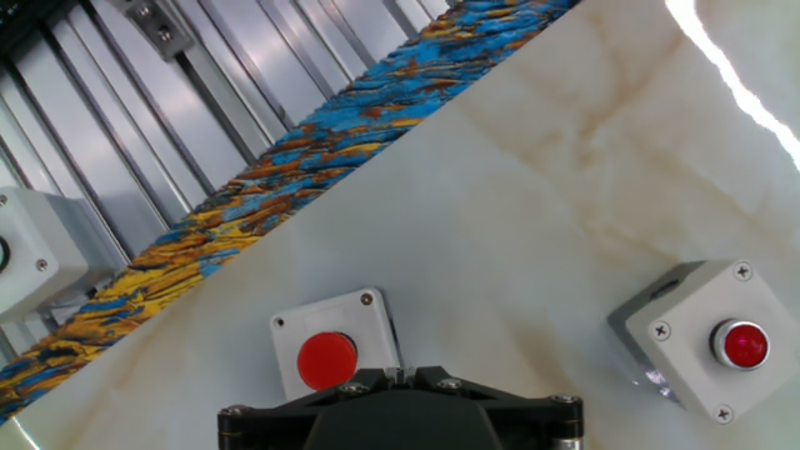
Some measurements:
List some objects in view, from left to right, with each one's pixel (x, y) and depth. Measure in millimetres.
1. white plastic control box: [50, 251]; 375 mm
2. white box with red button: [320, 345]; 334 mm
3. white box with red button: [720, 339]; 323 mm

